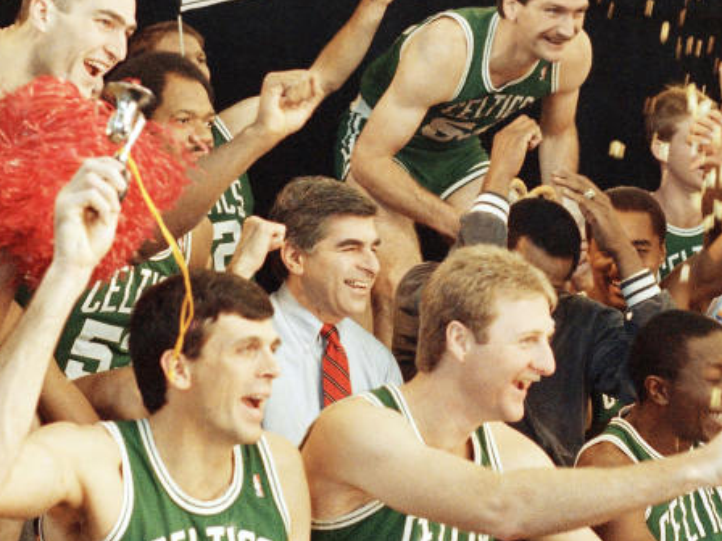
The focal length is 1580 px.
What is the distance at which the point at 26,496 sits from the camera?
205cm

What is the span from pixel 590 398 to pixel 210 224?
0.95 metres

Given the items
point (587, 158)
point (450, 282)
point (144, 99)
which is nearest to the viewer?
point (144, 99)

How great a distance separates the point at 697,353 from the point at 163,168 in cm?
114

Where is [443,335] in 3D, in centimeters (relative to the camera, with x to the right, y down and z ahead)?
(14, 11, 264)

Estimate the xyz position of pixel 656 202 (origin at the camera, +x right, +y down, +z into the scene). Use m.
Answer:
(0.76, -0.18, 4.05)

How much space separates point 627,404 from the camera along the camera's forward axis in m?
3.69

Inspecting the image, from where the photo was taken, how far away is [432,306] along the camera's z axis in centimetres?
268

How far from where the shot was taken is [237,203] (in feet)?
12.6

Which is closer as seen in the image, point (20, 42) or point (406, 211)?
point (20, 42)

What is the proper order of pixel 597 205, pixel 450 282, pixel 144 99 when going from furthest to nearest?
pixel 597 205
pixel 450 282
pixel 144 99

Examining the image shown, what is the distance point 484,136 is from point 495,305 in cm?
259

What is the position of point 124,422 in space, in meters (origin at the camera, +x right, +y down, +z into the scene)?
(-0.35, 0.23, 2.35)

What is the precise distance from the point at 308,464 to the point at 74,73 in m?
0.86

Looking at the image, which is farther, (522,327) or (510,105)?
(510,105)

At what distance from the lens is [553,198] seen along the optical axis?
3885 millimetres

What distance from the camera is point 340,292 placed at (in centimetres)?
338

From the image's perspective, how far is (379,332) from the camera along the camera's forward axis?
13.3 ft

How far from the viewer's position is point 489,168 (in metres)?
3.93

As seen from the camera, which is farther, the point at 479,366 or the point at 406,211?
the point at 406,211

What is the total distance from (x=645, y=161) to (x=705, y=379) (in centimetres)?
269

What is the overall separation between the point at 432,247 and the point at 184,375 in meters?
2.85

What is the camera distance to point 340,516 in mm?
2552
